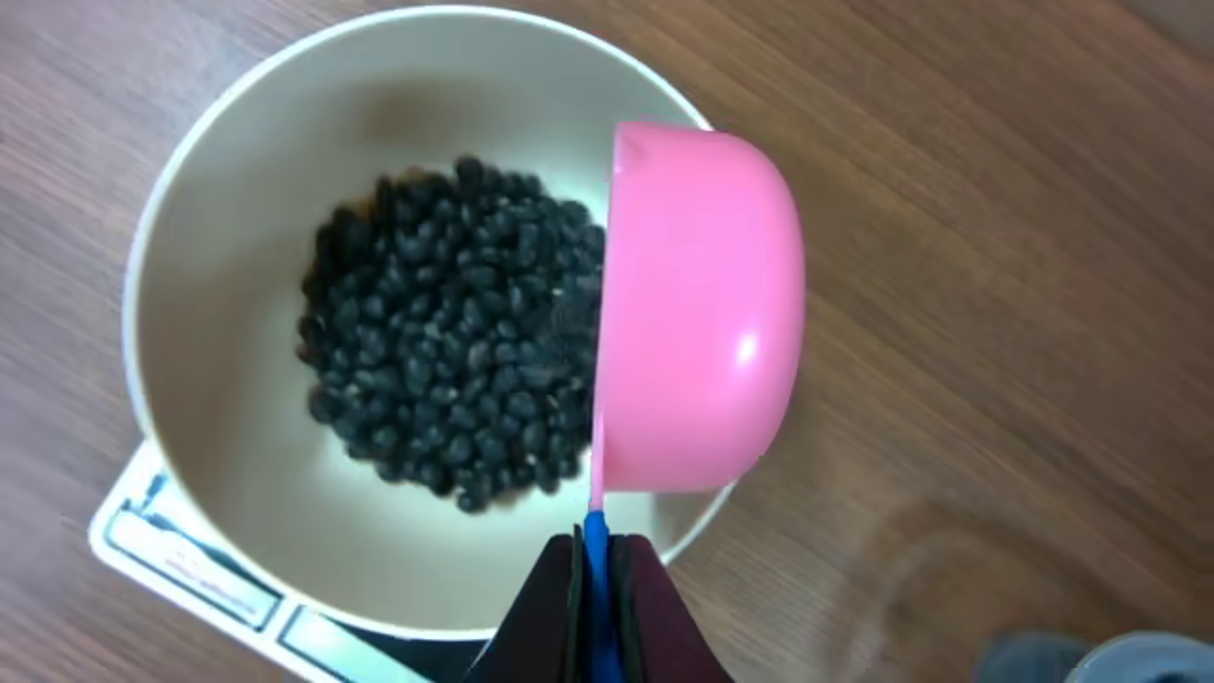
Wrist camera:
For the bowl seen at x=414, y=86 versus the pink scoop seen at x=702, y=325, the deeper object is the bowl.
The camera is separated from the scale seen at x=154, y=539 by 221mm.
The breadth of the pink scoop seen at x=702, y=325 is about 31mm.
